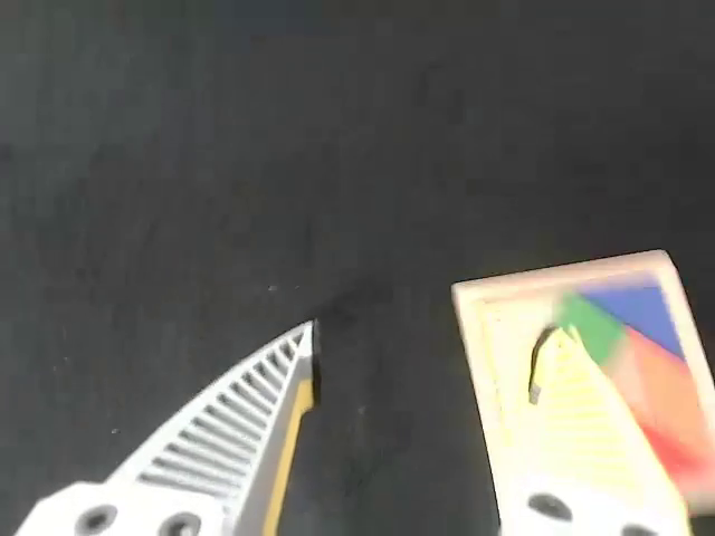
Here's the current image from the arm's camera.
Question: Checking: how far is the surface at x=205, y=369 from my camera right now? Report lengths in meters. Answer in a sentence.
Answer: The surface at x=205, y=369 lies at roughly 0.283 meters from the camera.

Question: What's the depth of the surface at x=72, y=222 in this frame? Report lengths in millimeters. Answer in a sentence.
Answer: The distance from the camera to the surface at x=72, y=222 is 312 millimeters.

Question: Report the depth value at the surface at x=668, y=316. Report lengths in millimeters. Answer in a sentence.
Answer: The depth of the surface at x=668, y=316 is 279 millimeters.

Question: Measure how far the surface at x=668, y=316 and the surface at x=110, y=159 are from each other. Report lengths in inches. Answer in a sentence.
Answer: The 3D distance between the surface at x=668, y=316 and the surface at x=110, y=159 comes to 13.5 inches.

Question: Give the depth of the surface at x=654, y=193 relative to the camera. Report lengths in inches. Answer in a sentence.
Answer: The surface at x=654, y=193 has a depth from the camera of 11.9 inches.

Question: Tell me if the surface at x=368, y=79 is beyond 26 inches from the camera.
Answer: No.

